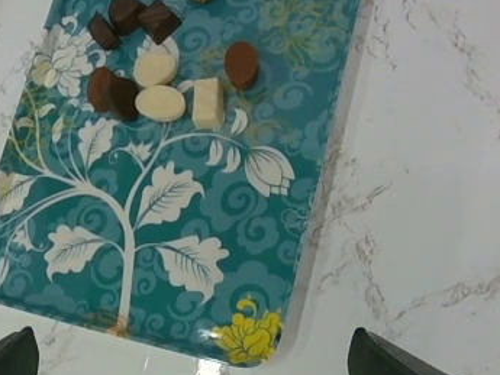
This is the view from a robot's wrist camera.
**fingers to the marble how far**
Around 10.7 inches to the marble.

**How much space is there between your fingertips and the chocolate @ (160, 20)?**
About 14.5 inches from the chocolate @ (160, 20).

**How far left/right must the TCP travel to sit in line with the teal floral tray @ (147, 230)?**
My estimate is 1.3 inches left.

